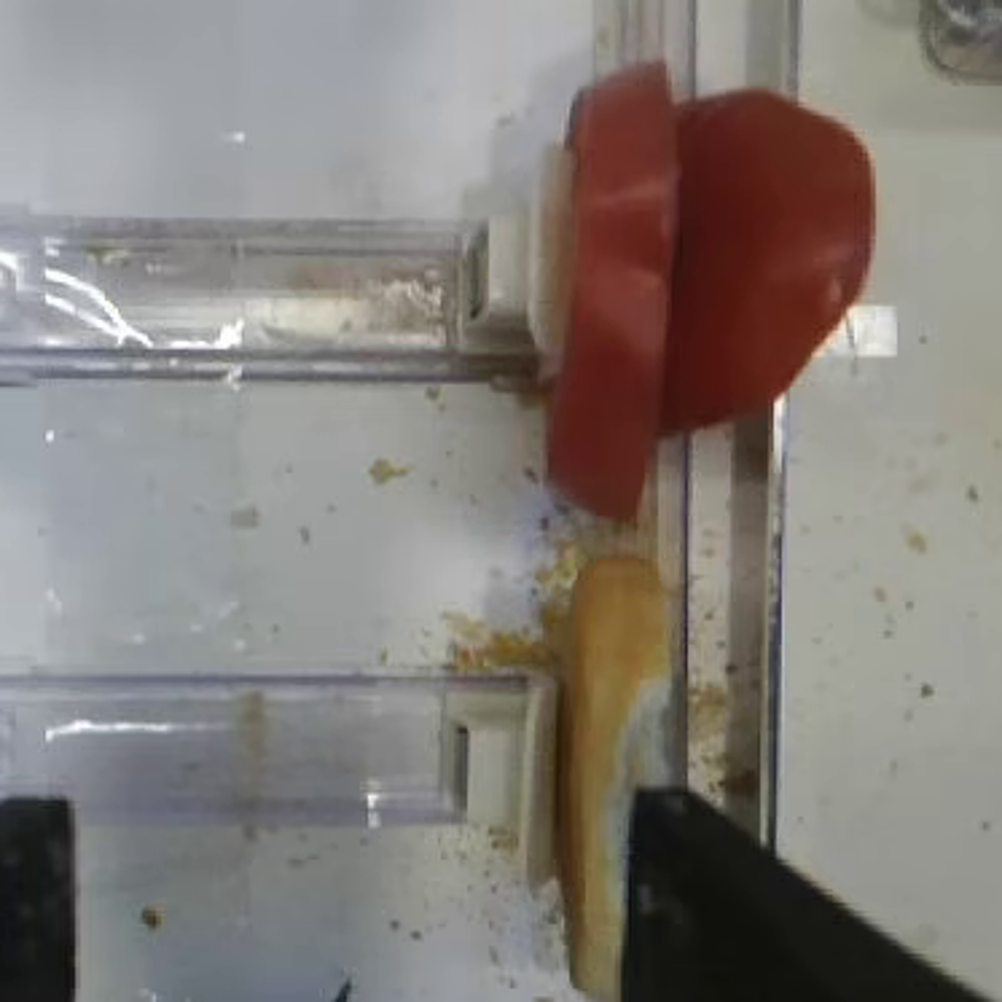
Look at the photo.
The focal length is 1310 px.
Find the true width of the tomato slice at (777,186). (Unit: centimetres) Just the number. 3.2
